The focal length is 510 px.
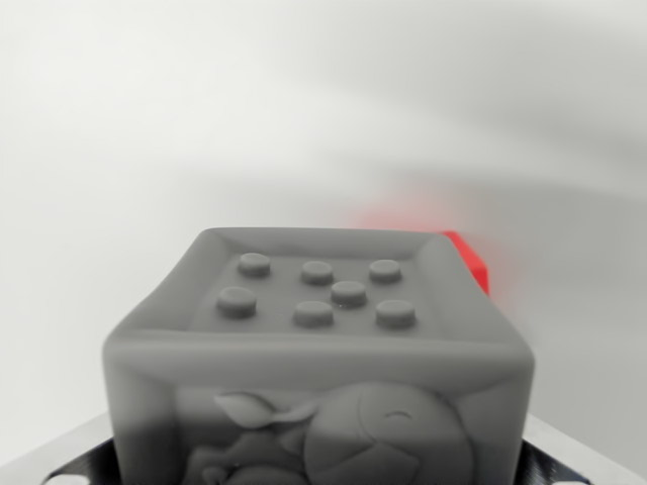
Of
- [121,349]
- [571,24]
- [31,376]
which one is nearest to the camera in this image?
[121,349]

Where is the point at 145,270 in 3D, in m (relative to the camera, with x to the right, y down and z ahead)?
(-0.089, 0.012, 0.244)

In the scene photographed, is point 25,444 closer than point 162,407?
No

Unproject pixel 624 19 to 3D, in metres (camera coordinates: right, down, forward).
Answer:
(0.121, -0.093, 0.213)

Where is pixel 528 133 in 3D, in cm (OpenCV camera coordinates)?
(8.6, -4.8, 22.6)

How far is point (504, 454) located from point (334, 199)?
0.552 feet

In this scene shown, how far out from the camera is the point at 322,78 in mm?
219

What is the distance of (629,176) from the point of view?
231 mm

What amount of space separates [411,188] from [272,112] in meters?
0.071

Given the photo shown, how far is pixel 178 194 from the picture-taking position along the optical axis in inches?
9.19

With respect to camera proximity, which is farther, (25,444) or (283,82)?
(25,444)

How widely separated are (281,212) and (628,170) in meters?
0.157

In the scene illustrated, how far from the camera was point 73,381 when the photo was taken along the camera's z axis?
26.0 centimetres

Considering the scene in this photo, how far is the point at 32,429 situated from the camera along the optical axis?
26.8 cm

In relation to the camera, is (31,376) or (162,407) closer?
(162,407)

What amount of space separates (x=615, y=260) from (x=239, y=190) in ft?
0.586

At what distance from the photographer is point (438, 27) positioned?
0.701ft

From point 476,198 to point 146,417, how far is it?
19.1 cm

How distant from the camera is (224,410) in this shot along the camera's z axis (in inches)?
2.81

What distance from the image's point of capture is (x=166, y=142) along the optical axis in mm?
227

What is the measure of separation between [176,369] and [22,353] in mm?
231

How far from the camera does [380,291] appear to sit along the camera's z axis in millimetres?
88

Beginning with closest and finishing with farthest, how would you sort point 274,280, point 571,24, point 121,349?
point 121,349
point 274,280
point 571,24
